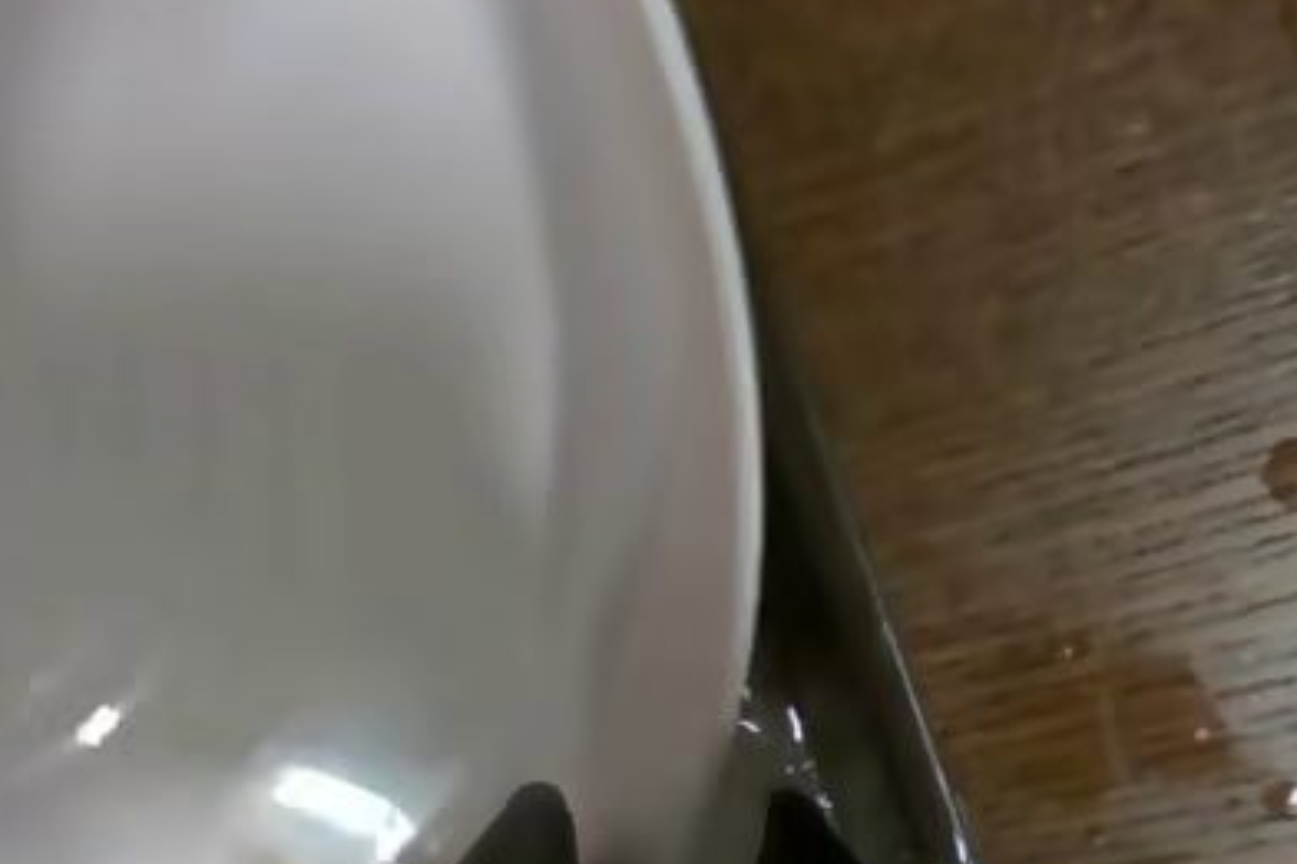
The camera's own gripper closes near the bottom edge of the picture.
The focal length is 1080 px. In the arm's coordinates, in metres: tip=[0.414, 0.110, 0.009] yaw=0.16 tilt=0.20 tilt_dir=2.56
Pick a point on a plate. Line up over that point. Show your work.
Plate: at (104, 352)
Spot straight below the gripper: (679, 736)
Gap right in the picture ≈ -0.062 m
Gap up in the picture ≈ 0.037 m
Picture right, in the arm's axes = (cos(yaw), sin(yaw)) = (cos(0.16), sin(0.16)) = (0.987, 0.159)
Picture up, in the arm's axes = (-sin(yaw), cos(yaw)) = (-0.159, 0.987)
Move = gap right × picture right + gap up × picture up = -0.062 × (0.987, 0.159) + 0.037 × (-0.159, 0.987) = (-0.067, 0.027) m
Goal = tip + move = (0.414, 0.110) + (-0.067, 0.027) = (0.347, 0.137) m
Distance to move = √((-0.067)² + 0.027²) = 0.072 m
Lined up before the move (within 0.02 m)? 0.072 ≥ 0.02, so no
